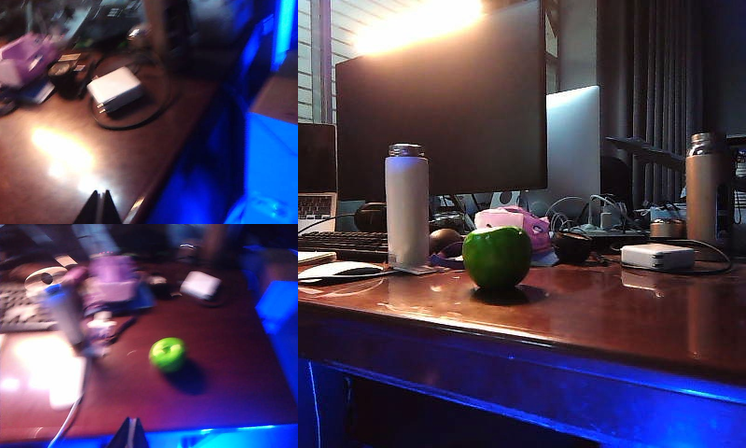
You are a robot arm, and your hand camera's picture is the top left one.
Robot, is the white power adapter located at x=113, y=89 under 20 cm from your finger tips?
no
